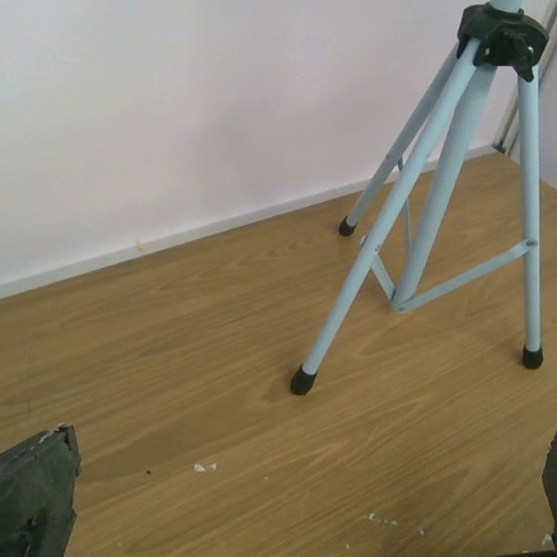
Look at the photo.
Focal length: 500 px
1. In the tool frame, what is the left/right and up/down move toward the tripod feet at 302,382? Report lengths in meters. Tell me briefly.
It's 0.003m left and 0.201m down.
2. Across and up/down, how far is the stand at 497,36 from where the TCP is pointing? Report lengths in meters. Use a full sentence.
To center the stand at 497,36 on the tool axis, the gripper moves 0.119m right and 0.076m up.
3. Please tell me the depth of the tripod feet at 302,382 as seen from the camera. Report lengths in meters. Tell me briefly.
The depth of the tripod feet at 302,382 is 0.443m.
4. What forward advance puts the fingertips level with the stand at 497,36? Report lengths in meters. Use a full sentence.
Depth-wise, along the approach, the stand at 497,36 lies in front of the fingers by 0.271m.
